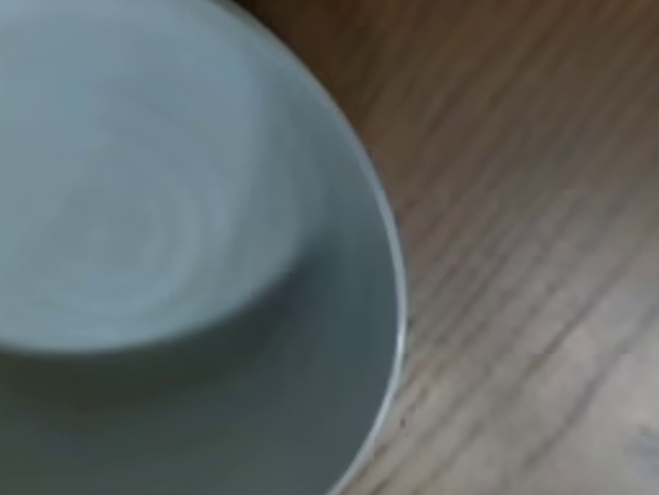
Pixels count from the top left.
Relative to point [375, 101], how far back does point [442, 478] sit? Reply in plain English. Compared with point [375, 101], point [442, 478] is farther from the lens by 35 millimetres.
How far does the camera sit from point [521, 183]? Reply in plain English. The camera is separated from point [521, 183] by 171 millimetres.
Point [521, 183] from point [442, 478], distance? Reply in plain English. Point [442, 478] lies at a distance from point [521, 183] of about 76 millimetres.
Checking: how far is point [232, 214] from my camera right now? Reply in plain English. The picture puts point [232, 214] at a depth of 173 millimetres.
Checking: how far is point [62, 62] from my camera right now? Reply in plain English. From where the picture was taken, point [62, 62] is about 161 millimetres away.
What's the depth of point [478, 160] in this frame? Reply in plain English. Along the camera's viewing axis, point [478, 160] is 169 millimetres out.
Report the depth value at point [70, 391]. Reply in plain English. Looking through the camera, point [70, 391] is about 184 millimetres away.
